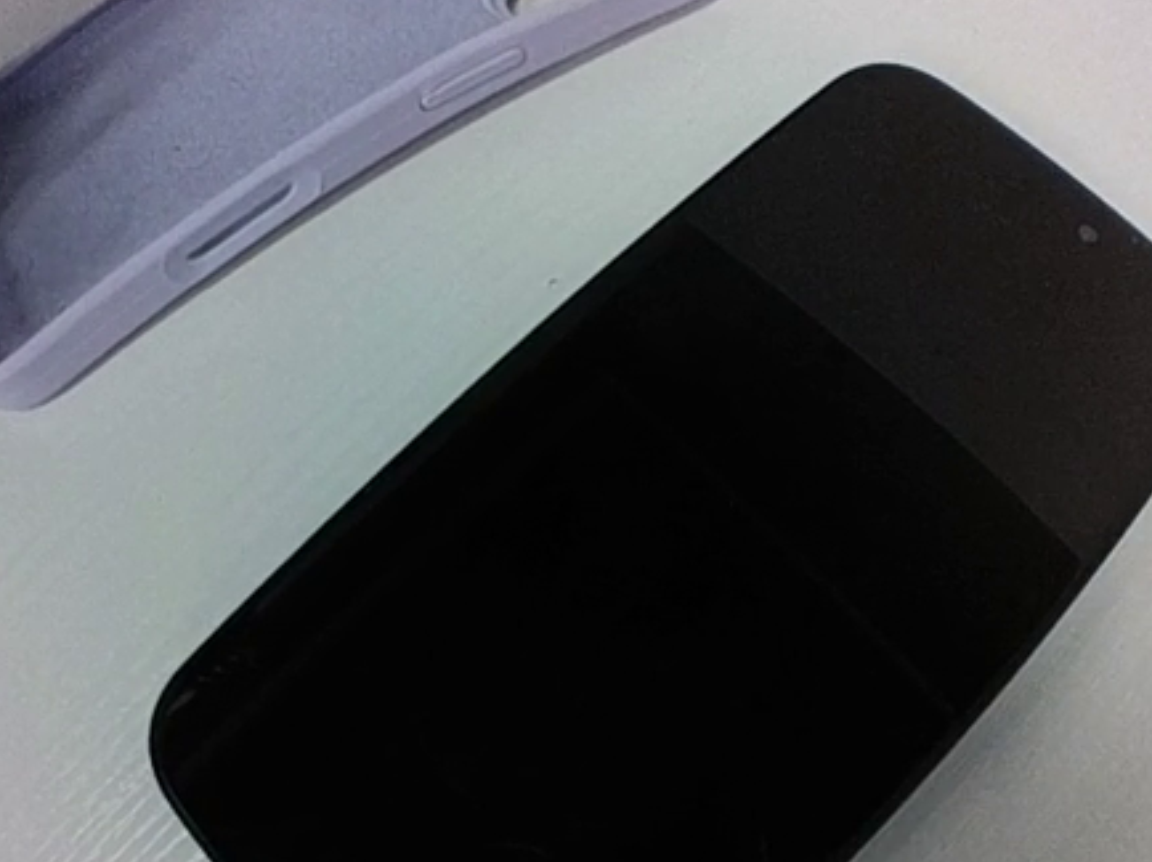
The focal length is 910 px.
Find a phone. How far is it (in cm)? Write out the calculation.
Location: (683, 598)
Edge pixels: (494, 368), (908, 798)
Span in the image = √((908 - 494)² + (798 - 368)²) = 597 px
Real span ≈ 7.2 cm
Distance = focal length · real span / span in the image = 910 · 7.2 / 597 = 11.0 cm
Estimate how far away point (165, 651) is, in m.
0.113
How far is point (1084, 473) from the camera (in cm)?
10.1
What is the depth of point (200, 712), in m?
0.105
